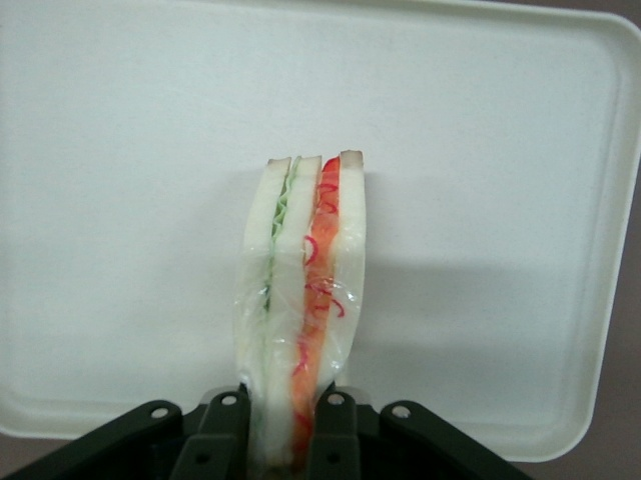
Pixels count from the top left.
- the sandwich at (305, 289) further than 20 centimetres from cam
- nope
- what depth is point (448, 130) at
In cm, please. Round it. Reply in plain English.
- Depth: 22 centimetres.
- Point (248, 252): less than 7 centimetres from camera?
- nope
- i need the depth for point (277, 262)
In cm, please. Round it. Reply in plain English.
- It's 14 centimetres away.
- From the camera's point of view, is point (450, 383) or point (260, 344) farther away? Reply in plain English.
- It's point (450, 383).
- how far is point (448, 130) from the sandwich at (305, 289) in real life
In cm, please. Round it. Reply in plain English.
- Somewhere around 14 centimetres.
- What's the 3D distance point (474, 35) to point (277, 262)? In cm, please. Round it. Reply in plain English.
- Around 18 centimetres, point to point.
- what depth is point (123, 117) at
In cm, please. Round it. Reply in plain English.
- 22 centimetres, roughly.
